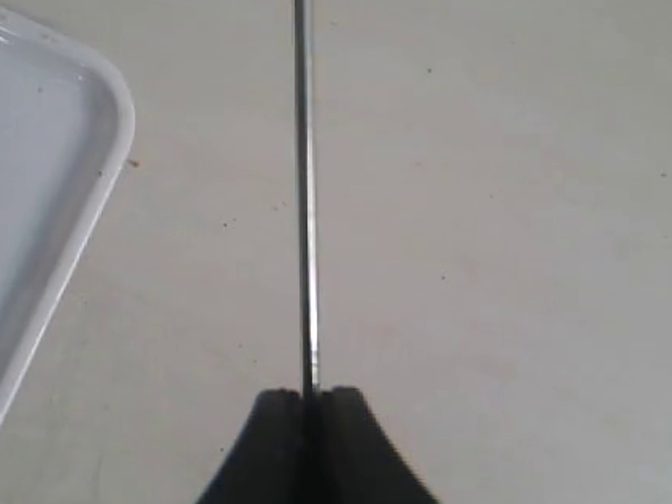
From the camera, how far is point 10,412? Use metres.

0.287m.

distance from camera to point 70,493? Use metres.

0.288m.

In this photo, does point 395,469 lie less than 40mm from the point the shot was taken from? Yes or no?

No.

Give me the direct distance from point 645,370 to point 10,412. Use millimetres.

247mm.

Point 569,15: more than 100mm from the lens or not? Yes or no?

Yes.

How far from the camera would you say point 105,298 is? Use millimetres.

296mm.

